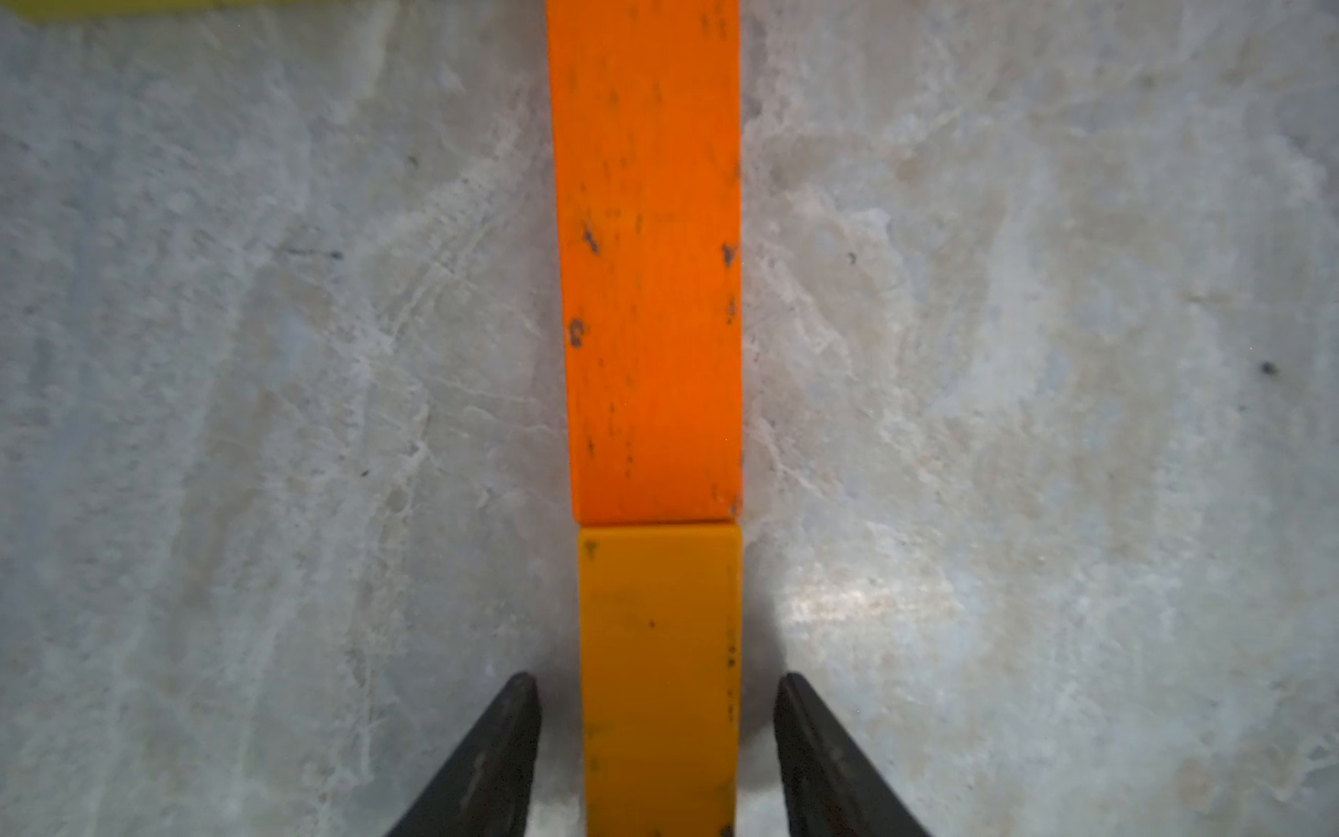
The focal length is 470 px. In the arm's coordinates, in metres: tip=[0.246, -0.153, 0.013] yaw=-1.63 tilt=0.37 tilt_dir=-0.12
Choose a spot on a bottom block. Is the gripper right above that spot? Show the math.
Bottom block: at (660, 616)
Where the gripper would land: (661, 691)
Offset right in the image ≈ 0.000 m
Offset up in the image ≈ 0.021 m
Image right, in the arm's axes = (cos(yaw), sin(yaw)) = (cos(-1.63), sin(-1.63)) = (-0.059, -0.998)
Image up, in the arm's axes = (-sin(yaw), cos(yaw)) = (0.998, -0.059)
Move = offset right × image right + offset up × image up = 0.000 × (-0.059, -0.998) + 0.021 × (0.998, -0.059) = (0.021, -0.001) m
Target = tip + move = (0.246, -0.153) + (0.021, -0.001) = (0.267, -0.154) m
Length of the move = √(0.021² + (-0.001)²) = 0.021 m
Lined up (within 0.02 m)? 0.021 ≥ 0.02, so no
